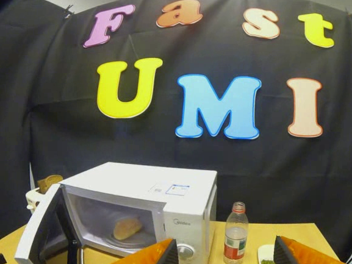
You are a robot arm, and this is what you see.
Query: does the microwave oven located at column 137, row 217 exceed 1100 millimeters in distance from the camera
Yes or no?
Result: no
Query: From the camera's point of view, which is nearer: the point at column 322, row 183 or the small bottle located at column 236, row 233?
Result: The small bottle located at column 236, row 233 sits closer.
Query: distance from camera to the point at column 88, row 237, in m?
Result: Estimated at 0.458 meters.
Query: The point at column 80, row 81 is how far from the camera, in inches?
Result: 36.3 inches or so.
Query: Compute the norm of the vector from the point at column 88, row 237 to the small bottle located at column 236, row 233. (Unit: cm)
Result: The distance is about 42.8 centimeters.
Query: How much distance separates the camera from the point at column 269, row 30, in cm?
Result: Somewhere near 72.8 centimeters.
